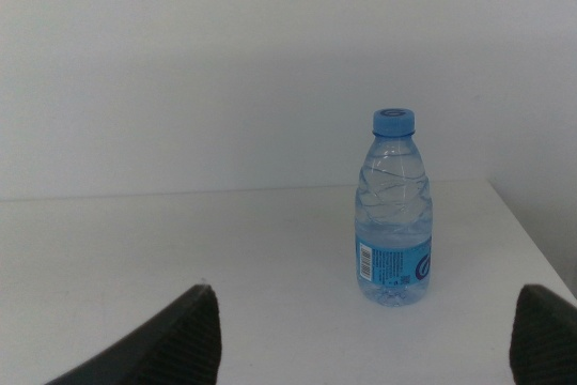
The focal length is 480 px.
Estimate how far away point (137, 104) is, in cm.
59.9
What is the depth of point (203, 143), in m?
0.625
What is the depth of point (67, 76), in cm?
58.0
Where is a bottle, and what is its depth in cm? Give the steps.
Pixel: (394, 217)
Endpoints: (393, 108), (393, 305)
Apparent size = 305 − 108 = 197 px
True size ≈ 16.9 cm
Distance = focal length × true size / apparent size = 480 × 16.9 / 197 = 41.2 cm
